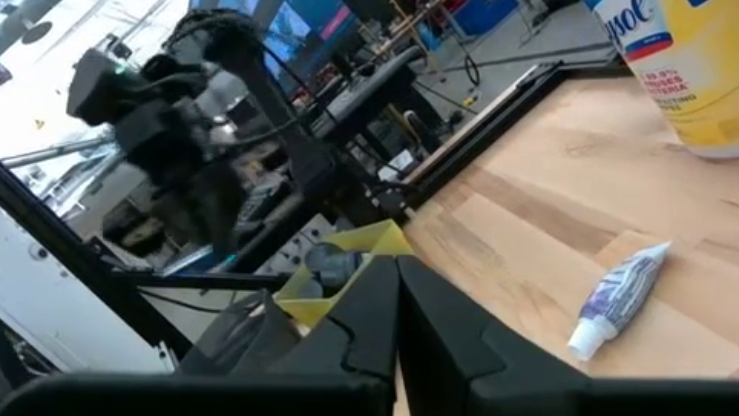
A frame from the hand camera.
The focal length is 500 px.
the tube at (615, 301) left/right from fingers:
16 centimeters right
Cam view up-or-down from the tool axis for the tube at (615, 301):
Down
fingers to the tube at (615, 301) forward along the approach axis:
18 centimeters
